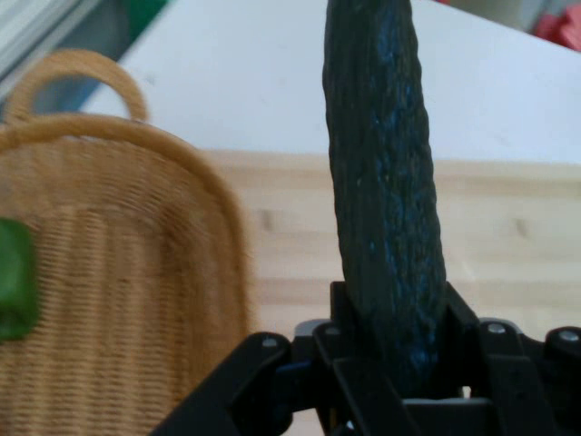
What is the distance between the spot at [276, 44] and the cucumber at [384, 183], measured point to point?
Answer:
approx. 509 millimeters
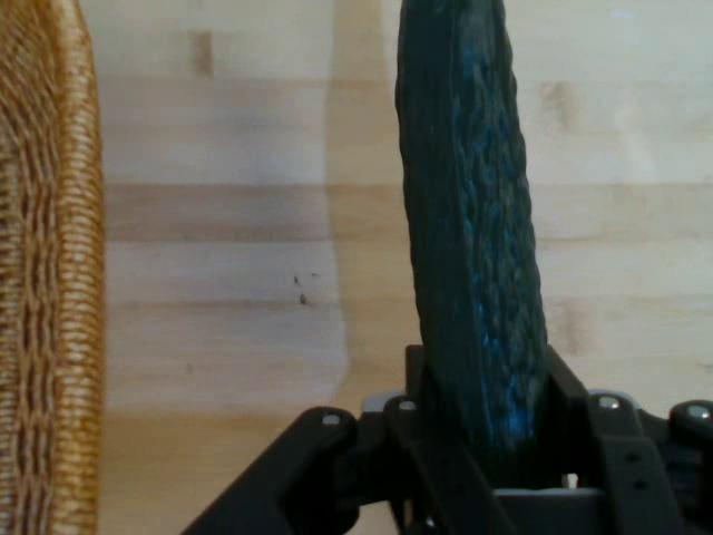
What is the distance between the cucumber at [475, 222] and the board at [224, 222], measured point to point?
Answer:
approx. 146 millimeters
